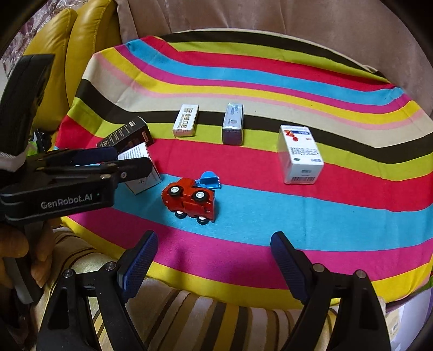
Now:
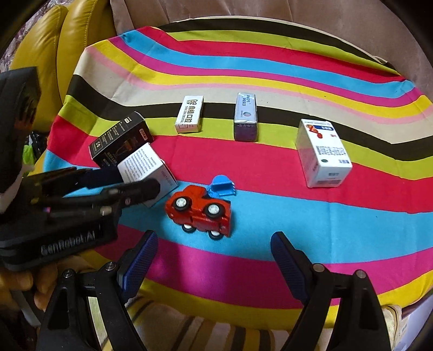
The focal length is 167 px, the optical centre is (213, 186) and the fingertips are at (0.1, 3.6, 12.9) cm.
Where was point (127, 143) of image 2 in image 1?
[131, 143]
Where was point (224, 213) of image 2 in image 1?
[209, 198]
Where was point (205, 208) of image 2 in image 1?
[193, 194]
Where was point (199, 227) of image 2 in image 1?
[189, 212]
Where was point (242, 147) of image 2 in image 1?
[228, 150]
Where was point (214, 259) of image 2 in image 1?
[200, 240]
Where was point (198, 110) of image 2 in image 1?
[193, 117]
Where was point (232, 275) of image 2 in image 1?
[215, 254]
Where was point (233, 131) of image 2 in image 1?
[221, 136]
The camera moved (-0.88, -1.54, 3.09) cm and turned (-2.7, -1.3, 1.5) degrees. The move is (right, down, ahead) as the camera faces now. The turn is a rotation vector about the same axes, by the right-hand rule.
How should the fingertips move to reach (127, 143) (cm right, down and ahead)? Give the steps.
In image 1: (131, 143)
Lens distortion: too large to triangulate
Depth ≈ 18.6 cm
Right of the camera ≈ -10.9 cm
Down from the camera ≈ -5.5 cm
Offset = (right, down, depth) − fingertips = (-10.9, -5.5, 18.6) − (0.1, 3.6, 12.9) = (-11.0, -9.1, 5.7) cm
Between the fingers? no
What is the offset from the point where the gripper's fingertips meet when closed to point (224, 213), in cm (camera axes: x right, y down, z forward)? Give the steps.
In image 1: (209, 198)
Lens distortion: small
With the camera's turn undone = (209, 198) rotated by (2.7, 1.3, -1.5) degrees = (213, 190)
Disparity in y = 190 − 213 = -23 px
Pixels from centre = 190 − 186 = 4 px
Depth = (focal length × move down − pixels from centre × move ahead) ÷ disparity = (167 × (-1.54) − 4 × 3.09) ÷ (-23) = (-257.18 − 12.36) ÷ (-23) = -269.54 ÷ (-23) = 11.7 cm
Right of the camera = (x − centre x) × depth ÷ focal length = (224 − 213) × 11.7 ÷ 167 = 0.8 cm
Down from the camera = (y − centre y) × depth ÷ focal length = (213 − 186) × 11.7 ÷ 167 = 1.9 cm
Offset = (right, down, depth) − fingertips = (0.8, 1.9, 11.7) − (0.1, 3.6, 12.9) = (0.7, -1.7, -1.2) cm
Between the fingers? no
